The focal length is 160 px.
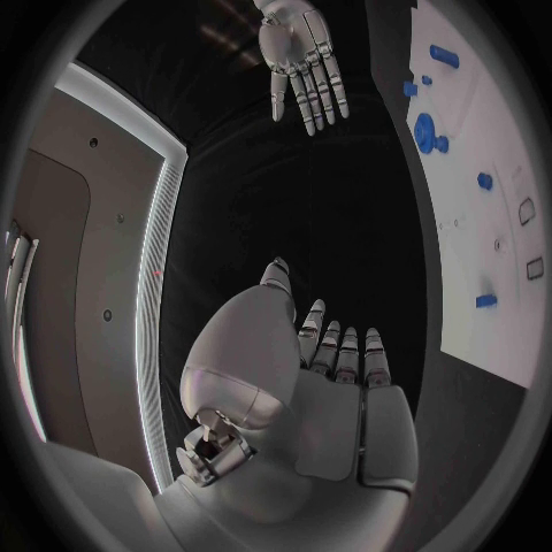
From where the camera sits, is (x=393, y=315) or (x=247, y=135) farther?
(x=247, y=135)

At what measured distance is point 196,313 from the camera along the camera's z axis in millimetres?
902

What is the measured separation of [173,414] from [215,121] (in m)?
2.054

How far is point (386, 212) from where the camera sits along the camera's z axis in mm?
497

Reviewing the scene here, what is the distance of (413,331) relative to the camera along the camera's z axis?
16.17 inches

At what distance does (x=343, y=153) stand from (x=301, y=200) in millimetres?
270

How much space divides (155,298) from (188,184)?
83.1 centimetres

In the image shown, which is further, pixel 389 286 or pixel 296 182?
pixel 296 182

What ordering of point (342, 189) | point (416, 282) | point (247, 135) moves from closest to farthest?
point (416, 282) < point (342, 189) < point (247, 135)

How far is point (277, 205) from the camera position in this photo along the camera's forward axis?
2.358ft

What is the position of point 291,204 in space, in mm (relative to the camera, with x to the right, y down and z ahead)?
(56, -262, 685)

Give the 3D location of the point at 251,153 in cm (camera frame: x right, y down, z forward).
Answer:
(-17.1, -59.9, 83.9)

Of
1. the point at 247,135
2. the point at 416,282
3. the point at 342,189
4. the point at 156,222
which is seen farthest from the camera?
the point at 156,222

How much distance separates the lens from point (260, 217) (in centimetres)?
75.6

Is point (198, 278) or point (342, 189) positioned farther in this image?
point (198, 278)

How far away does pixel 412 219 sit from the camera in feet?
1.473

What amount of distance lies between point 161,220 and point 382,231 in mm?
1540

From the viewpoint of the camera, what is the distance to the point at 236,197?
84.8cm

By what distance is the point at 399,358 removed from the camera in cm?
42.3

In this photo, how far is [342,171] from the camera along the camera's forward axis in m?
0.594

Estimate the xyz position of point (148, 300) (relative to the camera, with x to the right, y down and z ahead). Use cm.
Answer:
(-109.3, 17.0, 103.3)

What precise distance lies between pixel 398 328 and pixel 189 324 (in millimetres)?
1134

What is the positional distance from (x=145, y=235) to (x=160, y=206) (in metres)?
0.239
